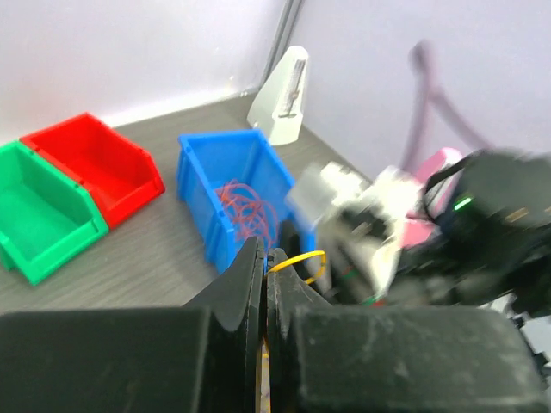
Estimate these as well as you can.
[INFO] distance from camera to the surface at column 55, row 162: 52.2 centimeters.
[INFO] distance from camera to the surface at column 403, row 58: 76.9 centimeters.
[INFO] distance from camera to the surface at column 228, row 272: 10.9 centimeters.
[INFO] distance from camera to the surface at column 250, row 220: 66.1 centimeters.
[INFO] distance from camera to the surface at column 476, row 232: 21.1 centimeters.
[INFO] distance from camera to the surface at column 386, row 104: 83.1 centimeters.
